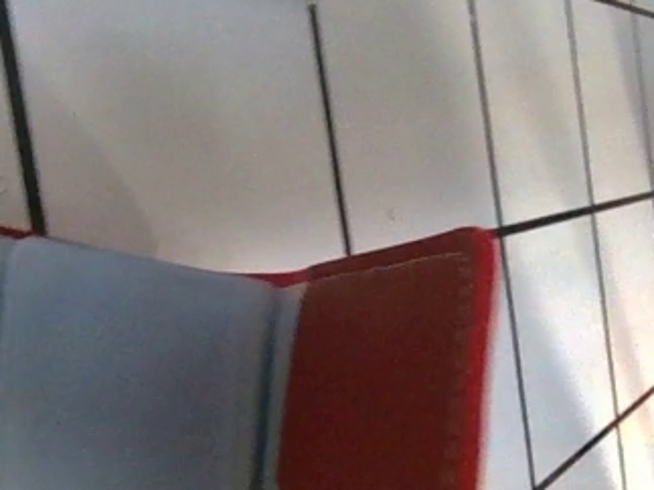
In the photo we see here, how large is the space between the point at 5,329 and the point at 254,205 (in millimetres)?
82

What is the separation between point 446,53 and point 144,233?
0.510ft

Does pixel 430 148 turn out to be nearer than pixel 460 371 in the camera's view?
No

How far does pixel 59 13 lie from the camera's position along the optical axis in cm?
15.5

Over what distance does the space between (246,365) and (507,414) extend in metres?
0.177

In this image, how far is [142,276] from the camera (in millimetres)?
138

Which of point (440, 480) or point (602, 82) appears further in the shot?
point (602, 82)

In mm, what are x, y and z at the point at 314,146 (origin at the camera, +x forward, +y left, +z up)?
(218, 4, 26)

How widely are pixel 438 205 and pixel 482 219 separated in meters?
0.032

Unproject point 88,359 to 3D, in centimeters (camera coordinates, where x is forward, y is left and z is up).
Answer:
(13.2, 4.1, -1.9)

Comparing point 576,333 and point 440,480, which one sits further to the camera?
point 576,333

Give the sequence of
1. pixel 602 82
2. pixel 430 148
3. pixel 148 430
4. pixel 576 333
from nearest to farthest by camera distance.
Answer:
pixel 148 430, pixel 430 148, pixel 576 333, pixel 602 82

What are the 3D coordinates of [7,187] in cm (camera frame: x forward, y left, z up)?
(14.0, 5.8, 1.1)

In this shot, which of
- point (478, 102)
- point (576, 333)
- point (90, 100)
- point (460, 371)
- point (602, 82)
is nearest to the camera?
point (460, 371)

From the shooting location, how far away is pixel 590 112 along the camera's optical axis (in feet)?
1.307

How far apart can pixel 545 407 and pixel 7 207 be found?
0.804ft

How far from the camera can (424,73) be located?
271 millimetres

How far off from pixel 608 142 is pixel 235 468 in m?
0.325

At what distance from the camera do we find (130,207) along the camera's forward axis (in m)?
0.164

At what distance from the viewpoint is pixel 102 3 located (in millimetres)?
164

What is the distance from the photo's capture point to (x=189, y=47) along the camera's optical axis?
0.184m

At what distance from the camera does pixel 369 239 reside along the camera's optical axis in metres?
0.236

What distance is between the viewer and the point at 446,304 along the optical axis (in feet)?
0.355
